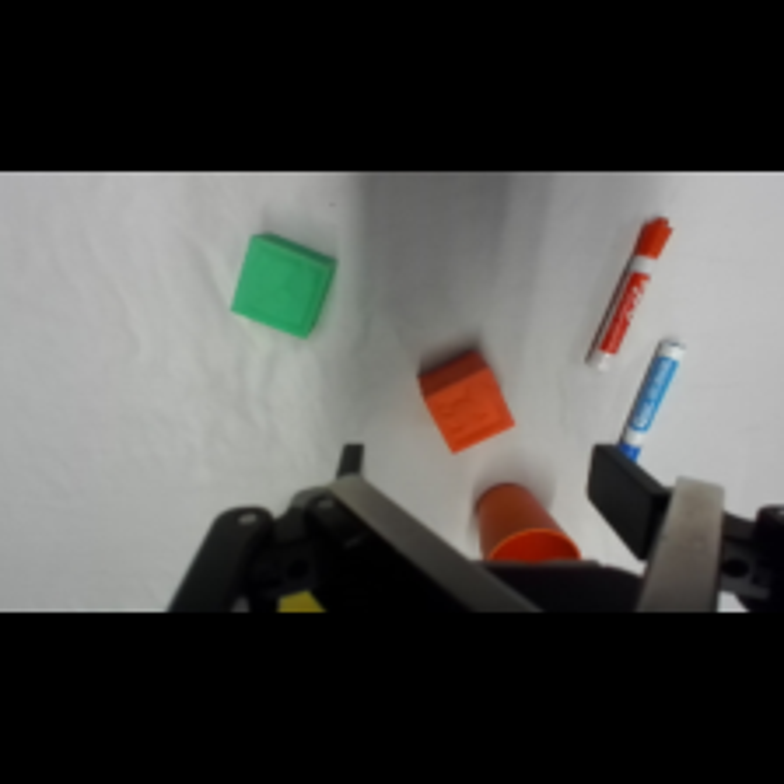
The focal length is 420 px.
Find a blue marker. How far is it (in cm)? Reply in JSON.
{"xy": [652, 397], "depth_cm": 37.8}
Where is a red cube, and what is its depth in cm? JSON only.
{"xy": [463, 397], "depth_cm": 33.4}
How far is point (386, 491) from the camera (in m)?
0.419
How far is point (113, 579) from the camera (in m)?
0.446
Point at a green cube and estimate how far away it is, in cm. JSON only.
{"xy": [285, 285], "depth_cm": 29.7}
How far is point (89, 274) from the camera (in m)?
0.337
